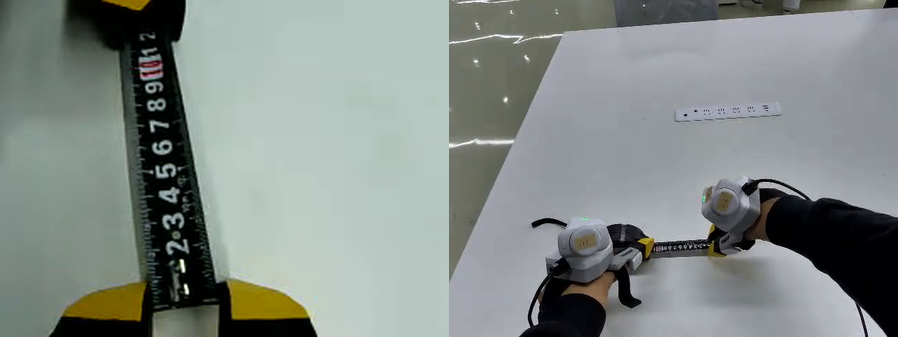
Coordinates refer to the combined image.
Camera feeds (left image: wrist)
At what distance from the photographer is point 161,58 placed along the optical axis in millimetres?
154

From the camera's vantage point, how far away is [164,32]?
16.0 cm

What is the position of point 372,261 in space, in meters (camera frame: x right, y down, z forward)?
(0.063, 0.042, 0.141)

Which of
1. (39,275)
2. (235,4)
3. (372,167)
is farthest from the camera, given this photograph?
(235,4)

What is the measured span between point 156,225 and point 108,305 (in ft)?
0.125

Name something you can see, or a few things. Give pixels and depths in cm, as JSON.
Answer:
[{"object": "blade", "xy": [164, 165], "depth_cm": 12.9}]

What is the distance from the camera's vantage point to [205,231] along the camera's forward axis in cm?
12.2

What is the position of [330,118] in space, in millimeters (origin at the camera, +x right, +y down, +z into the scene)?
(49, -22, 160)

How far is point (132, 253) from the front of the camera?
0.447ft

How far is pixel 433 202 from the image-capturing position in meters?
0.151

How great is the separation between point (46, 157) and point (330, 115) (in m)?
0.131

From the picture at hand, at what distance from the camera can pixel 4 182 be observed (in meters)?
0.140

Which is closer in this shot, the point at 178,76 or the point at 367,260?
the point at 367,260

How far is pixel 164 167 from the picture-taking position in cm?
12.8

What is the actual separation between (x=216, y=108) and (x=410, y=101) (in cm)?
10.2

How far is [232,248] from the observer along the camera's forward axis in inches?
5.51

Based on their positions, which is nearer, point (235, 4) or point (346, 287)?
point (346, 287)

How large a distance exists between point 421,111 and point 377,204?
0.058 metres
